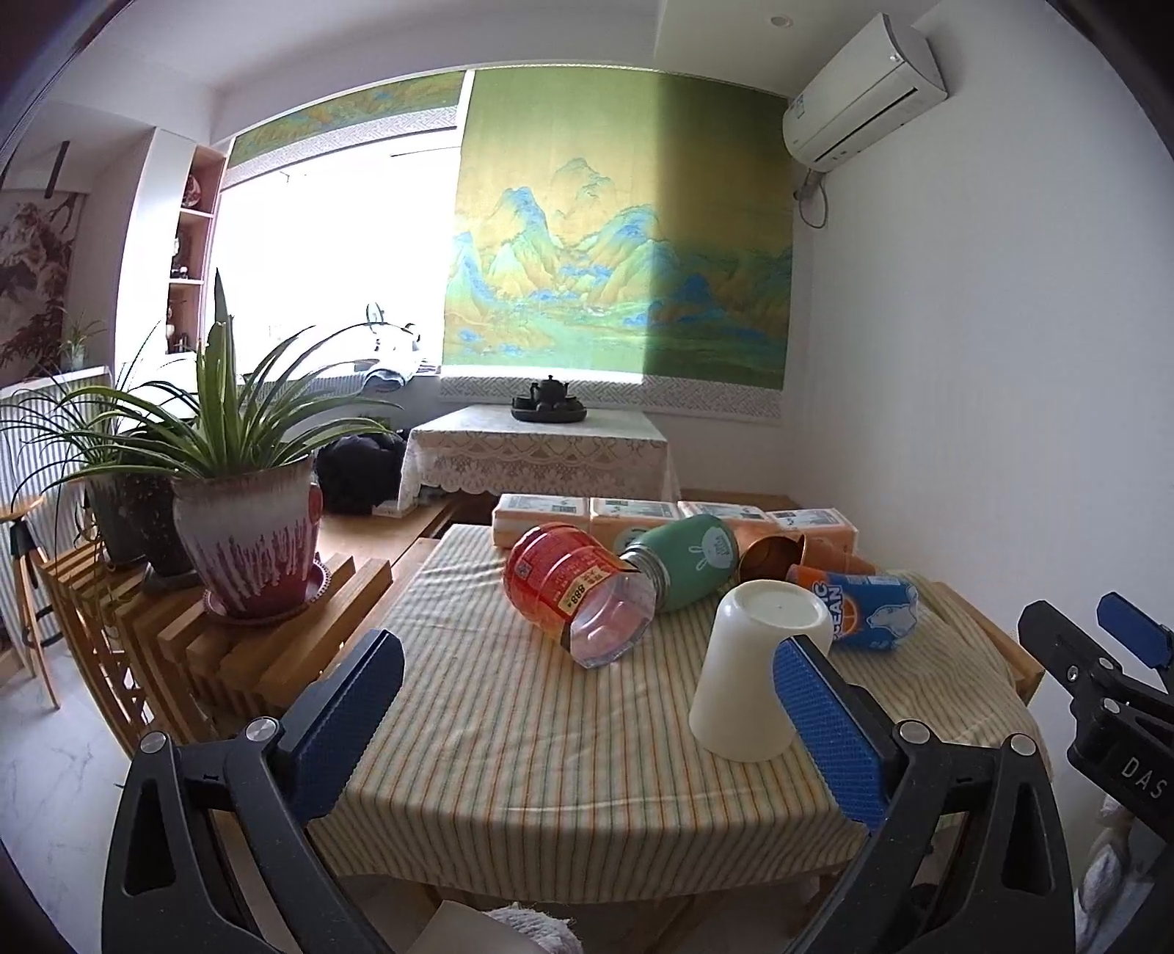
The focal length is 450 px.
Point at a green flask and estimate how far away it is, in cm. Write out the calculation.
Pixel: (682, 561)
Edge pixels: (666, 525), (702, 598)
Span in the image = sqrt((702 - 666)**2 + (598 - 525)**2) = 81 px
Real span ~ 7.3 cm
Depth = focal length * real span / span in the image = 450 * 7.3 / 81 = 40.6 cm
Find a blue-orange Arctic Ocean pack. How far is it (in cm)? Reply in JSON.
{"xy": [866, 605], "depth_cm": 32.4}
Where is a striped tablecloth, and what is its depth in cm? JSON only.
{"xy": [529, 734], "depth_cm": 25.3}
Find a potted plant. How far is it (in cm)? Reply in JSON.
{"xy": [243, 529], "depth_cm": 29.2}
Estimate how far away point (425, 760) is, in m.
0.220
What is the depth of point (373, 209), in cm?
212.7
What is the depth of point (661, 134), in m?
1.442
